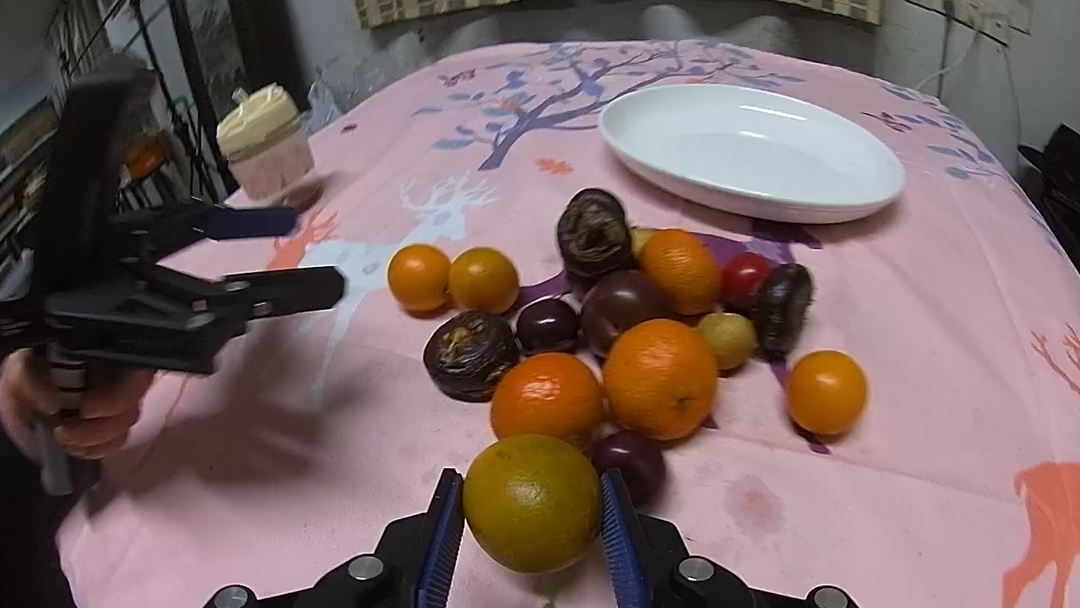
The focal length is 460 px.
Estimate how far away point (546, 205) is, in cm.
30.9
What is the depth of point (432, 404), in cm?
20.6
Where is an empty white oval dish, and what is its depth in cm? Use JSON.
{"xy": [750, 152], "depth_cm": 33.1}
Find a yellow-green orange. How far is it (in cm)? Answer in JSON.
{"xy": [531, 499], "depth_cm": 10.3}
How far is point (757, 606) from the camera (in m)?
0.067
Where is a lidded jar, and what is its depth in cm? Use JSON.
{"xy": [267, 152], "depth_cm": 32.7}
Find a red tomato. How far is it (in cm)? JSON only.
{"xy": [746, 274], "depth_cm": 20.2}
